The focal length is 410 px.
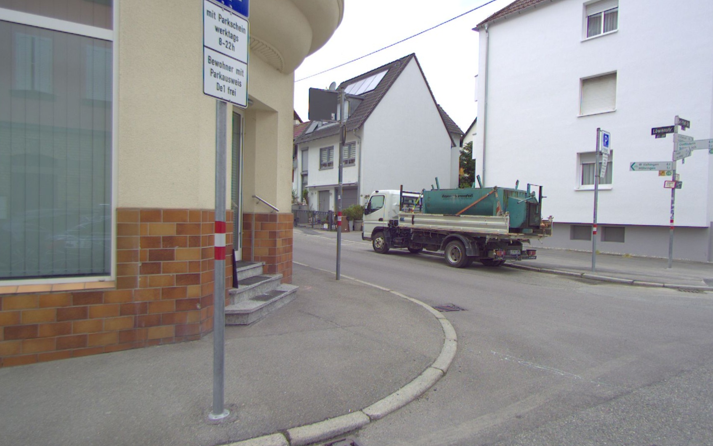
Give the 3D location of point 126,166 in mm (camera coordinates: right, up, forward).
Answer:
(-2201, 514, 3891)

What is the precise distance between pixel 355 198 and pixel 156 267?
2176cm

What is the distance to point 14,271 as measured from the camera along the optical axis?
3.67 meters

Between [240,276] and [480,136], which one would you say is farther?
[480,136]

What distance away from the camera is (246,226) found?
240 inches

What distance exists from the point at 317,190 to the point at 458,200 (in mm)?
18617

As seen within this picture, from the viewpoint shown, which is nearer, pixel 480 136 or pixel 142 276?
pixel 142 276

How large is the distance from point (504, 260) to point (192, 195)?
1072 centimetres

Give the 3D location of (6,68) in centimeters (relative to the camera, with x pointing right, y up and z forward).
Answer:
(-326, 139, 377)

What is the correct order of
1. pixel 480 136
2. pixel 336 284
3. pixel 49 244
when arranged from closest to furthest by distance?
pixel 49 244 < pixel 336 284 < pixel 480 136

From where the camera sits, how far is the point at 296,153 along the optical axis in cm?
3159

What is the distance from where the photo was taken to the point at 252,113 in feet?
19.9

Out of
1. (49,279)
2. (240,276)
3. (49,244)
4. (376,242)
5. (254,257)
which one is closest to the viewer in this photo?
(49,279)

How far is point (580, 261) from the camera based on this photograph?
12506mm

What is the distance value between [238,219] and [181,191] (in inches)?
75.5

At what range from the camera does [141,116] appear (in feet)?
12.8

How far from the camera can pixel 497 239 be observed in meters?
11.4

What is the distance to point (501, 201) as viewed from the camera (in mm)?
11155

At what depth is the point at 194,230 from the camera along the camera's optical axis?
417 centimetres

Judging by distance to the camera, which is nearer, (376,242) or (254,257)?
(254,257)

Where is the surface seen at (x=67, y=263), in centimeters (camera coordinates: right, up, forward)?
(-282, -38, 397)

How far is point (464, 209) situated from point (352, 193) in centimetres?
1501

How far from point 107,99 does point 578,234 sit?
56.4ft
